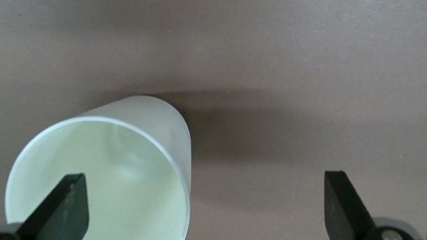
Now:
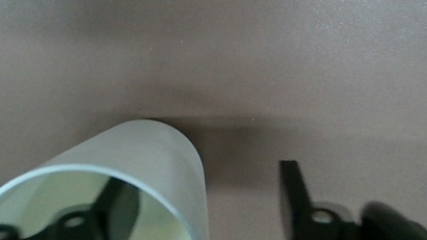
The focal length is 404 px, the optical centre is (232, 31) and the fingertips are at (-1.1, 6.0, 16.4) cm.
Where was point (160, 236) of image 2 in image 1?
[153, 187]
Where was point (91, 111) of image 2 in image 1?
[98, 90]
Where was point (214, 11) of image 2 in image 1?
[193, 6]
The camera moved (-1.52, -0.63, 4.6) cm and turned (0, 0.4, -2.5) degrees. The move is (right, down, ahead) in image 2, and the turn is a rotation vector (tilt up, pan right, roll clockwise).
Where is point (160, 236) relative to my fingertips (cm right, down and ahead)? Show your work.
Same point in image 1: (153, 187)
Lens distortion: small
Corrected for the turn = (153, 187) rotated by (0, -0.4, 2.5) degrees = (143, 184)
Shift in y = 184 - 236 = -52 px
Pixels from centre = 184 - 31 = 153 px
Depth = (focal length * move down - pixels from centre * move ahead) / shift = (404 * (-0.63) - 153 * 4.6) / (-52) = (-254.52 - 703.8) / (-52) = -958.32 / (-52) = 18.4 cm
Right of the camera = (x - centre x) * depth / focal length = (160 - 232) * 18.4 / 404 = -3.3 cm
Down from the camera = (y - centre y) * depth / focal length = (236 - 31) * 18.4 / 404 = 9.3 cm
Offset = (right, down, depth) - fingertips = (-3.3, 9.3, 18.4) - (-1.1, 6.0, 16.4) = (-2.2, 3.3, 2.0) cm
Between the fingers? no
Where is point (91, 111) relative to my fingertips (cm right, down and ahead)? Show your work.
Same point in image 1: (98, 90)
Lens distortion: small
Corrected for the turn = (98, 90) rotated by (0, -0.4, 2.5) degrees = (92, 84)
Shift in y = 84 - 111 = -27 px
Pixels from centre = 84 - 31 = 53 px
Depth = (focal length * move down - pixels from centre * move ahead) / shift = (404 * (-0.63) - 53 * 4.6) / (-27) = (-254.52 - 243.8) / (-27) = -498.32 / (-27) = 18.5 cm
Right of the camera = (x - centre x) * depth / focal length = (91 - 232) * 18.5 / 404 = -6.5 cm
Down from the camera = (y - centre y) * depth / focal length = (111 - 31) * 18.5 / 404 = 3.7 cm
Offset = (right, down, depth) - fingertips = (-6.5, 3.7, 18.5) - (-1.1, 6.0, 16.4) = (-5.4, -2.3, 2.1) cm
Between the fingers? no
